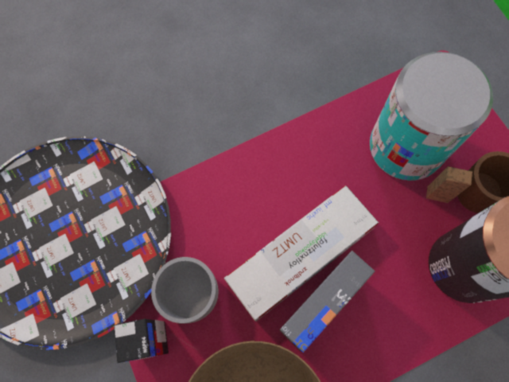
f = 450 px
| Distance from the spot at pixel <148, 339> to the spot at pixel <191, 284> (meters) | 0.08 |
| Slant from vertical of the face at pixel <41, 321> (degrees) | 78 |
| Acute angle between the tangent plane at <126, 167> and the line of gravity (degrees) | 74 |
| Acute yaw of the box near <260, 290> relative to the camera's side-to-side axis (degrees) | 37 |
